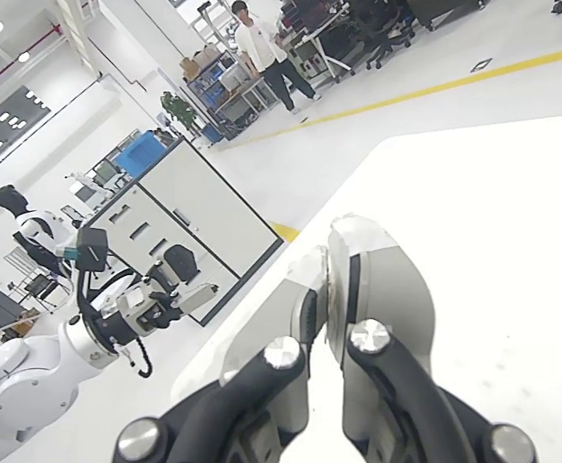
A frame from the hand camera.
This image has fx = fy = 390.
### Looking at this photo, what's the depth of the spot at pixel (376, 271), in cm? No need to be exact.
Close to 10 cm.

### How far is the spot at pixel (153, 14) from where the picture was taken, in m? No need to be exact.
That's 4.85 m.

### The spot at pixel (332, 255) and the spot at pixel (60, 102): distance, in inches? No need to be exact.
Roughly 271 in in a straight line.

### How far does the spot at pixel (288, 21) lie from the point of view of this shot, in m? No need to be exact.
It's roughly 4.53 m from the lens.

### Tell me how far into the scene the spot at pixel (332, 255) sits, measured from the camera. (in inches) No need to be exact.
About 5 in.

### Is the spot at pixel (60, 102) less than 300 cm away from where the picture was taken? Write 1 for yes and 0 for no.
0

